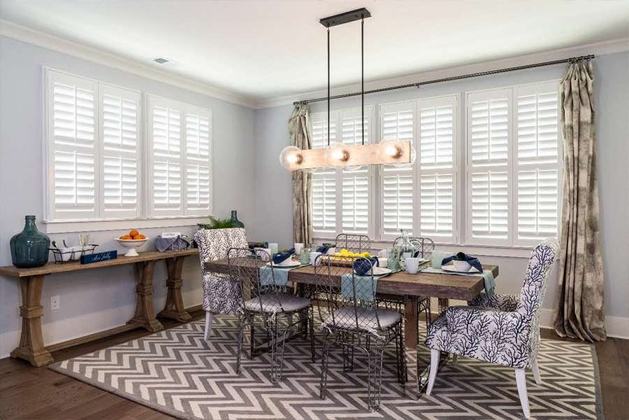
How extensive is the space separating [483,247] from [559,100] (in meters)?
1.61

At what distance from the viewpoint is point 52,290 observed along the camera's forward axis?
387 cm

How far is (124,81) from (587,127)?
454 centimetres

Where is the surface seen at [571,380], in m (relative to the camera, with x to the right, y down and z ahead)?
(1.85, 1.23, 3.12)

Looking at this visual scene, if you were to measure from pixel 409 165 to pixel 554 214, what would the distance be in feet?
5.96

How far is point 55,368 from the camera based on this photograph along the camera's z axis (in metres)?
3.37

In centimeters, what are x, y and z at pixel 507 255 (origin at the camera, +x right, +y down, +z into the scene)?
(199, 47, 448)

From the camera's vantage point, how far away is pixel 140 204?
4.61m

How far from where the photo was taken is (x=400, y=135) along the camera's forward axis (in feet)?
16.6

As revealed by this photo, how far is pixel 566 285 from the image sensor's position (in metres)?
4.11

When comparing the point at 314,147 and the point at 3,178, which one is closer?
the point at 3,178

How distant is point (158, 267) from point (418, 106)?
11.3 ft

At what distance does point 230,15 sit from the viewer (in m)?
3.37

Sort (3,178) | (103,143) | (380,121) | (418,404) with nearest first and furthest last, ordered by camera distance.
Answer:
(418,404), (3,178), (103,143), (380,121)

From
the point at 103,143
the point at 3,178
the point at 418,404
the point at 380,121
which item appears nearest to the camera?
the point at 418,404

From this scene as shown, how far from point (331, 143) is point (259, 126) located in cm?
126

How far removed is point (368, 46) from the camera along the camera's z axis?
409 cm

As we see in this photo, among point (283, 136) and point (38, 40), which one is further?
point (283, 136)

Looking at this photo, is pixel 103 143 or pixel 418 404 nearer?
pixel 418 404

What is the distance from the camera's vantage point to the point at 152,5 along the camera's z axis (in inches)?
126

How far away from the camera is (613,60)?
4004mm

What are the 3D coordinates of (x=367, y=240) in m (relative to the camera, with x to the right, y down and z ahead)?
(0.62, 0.35, 4.99)

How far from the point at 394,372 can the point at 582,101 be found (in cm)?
301
